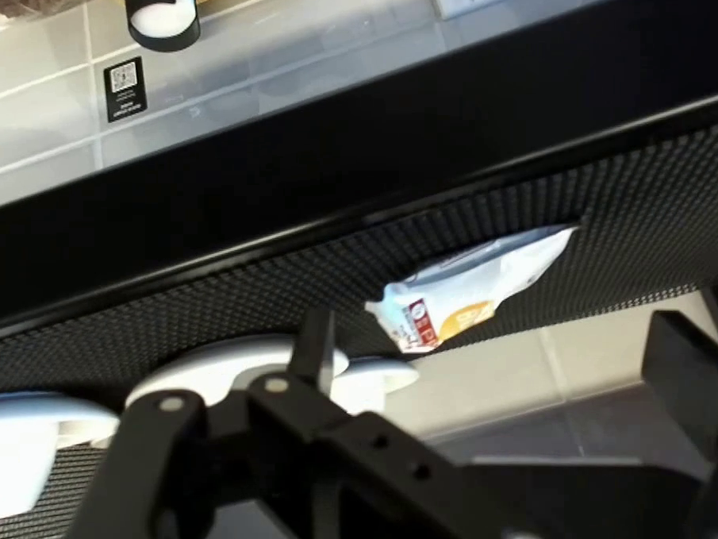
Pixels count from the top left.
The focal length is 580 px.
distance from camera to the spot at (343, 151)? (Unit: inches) 7.7 inches
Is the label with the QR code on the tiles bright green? No, the label with the QR code is black.
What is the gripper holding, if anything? The gripper doesn't appear to be holding anything.
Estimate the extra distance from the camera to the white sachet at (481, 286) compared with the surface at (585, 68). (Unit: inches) 2.0 inches
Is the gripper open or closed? It looks open.
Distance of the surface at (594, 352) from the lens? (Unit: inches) 18.5 inches
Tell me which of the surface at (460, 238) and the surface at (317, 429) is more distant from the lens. the surface at (460, 238)
